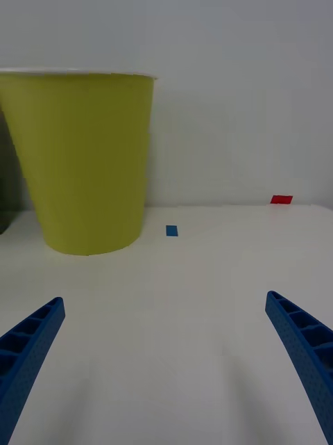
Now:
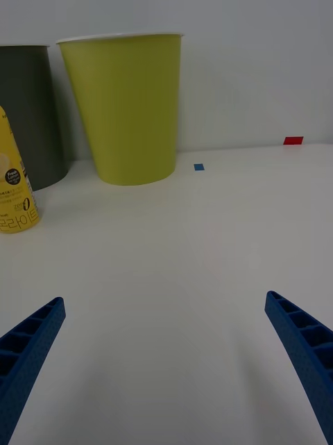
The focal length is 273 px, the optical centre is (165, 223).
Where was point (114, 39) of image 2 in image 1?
[58, 77]
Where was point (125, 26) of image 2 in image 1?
[90, 63]
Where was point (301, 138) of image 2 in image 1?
[290, 198]
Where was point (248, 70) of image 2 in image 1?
[233, 121]
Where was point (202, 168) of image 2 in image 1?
[176, 233]
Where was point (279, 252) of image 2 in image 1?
[279, 404]
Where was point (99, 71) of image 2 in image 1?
[39, 116]
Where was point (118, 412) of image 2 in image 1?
out of view
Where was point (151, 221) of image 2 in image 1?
[97, 324]
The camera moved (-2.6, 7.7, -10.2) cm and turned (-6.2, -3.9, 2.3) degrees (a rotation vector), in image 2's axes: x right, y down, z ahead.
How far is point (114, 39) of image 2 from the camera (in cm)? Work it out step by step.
Same point in image 1: (58, 77)
Lens distortion: small
Without the rotation = (58, 77) rotated by (6.2, 3.9, -2.3) degrees = (66, 45)
Shift in x = 66 − 114 = -48 px
Pixels from centre = 66 − 165 = -99 px
Depth = (focal length × move right − pixels from centre × move ahead) ÷ shift = (273 × (-2.6) − (-99) × (-10.2)) ÷ (-48) = (-709.8 − 1009.8) ÷ (-48) = -1719.6 ÷ (-48) = 35.8 cm
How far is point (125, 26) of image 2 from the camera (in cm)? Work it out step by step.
Same point in image 1: (90, 63)
Lens distortion: small
Without the rotation = (90, 63) rotated by (6.2, 3.9, -2.3) degrees = (98, 27)
Shift in x = 98 − 125 = -27 px
Pixels from centre = 98 − 165 = -67 px
Depth = (focal length × move right − pixels from centre × move ahead) ÷ shift = (273 × (-2.6) − (-67) × (-10.2)) ÷ (-27) = (-709.8 − 683.4) ÷ (-27) = -1393.2 ÷ (-27) = 51.6 cm
